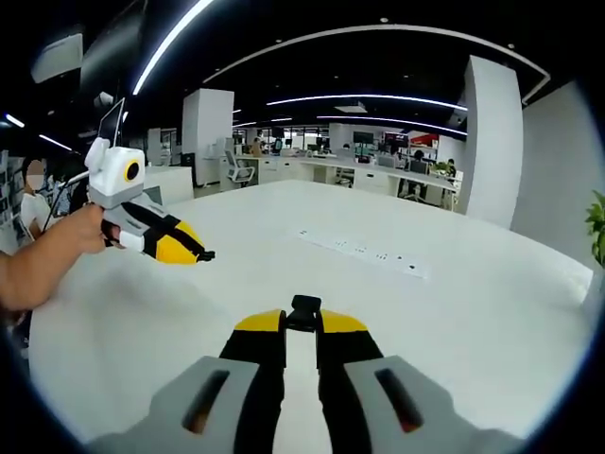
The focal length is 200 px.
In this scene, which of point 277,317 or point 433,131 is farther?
point 433,131

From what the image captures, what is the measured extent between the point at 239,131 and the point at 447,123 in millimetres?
5979

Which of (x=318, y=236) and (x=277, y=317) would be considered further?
(x=318, y=236)

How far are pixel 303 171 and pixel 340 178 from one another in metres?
1.06

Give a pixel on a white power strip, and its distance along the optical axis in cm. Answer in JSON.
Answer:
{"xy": [364, 253], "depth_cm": 35.1}

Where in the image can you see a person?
(38,203)

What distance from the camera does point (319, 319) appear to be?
0.10 metres

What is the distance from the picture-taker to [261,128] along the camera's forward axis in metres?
5.04

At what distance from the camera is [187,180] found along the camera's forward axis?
72.68 inches

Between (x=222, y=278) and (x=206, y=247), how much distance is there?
11.1 centimetres

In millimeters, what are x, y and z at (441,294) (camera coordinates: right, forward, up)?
(211, 233, -102)

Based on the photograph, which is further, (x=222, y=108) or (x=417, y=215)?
(x=222, y=108)

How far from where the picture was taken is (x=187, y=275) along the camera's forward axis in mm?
265

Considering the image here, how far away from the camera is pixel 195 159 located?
4.19 metres

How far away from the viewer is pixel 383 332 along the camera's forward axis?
18.6 cm

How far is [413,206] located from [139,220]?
82.4cm

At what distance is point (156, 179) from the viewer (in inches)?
62.19

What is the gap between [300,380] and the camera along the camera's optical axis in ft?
0.45

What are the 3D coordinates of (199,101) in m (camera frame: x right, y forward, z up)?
(-2.439, 3.664, 3.010)
